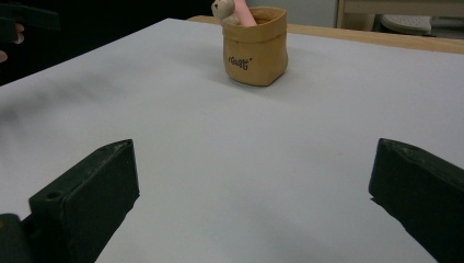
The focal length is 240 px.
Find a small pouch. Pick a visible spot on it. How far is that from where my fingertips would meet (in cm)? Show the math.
Where the fingertips would meet: pixel (250, 145), depth ~ 11.2 cm
Small pouch: pixel (255, 44), depth ~ 26.8 cm
Forward = object depth - fingertip depth = 26.8 - 11.2 = 15.6 cm
Right of the fingertips ~ 1.8 cm
Down from the fingertips ~ -10.4 cm
Total distance = sqrt(forward**2 + right**2 + down**2) = sqrt(15.6**2 + 1.8**2 + (-10.4)**2) = 18.8 cm
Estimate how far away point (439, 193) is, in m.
0.064
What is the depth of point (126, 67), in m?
0.438
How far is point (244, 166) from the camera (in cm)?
20.7
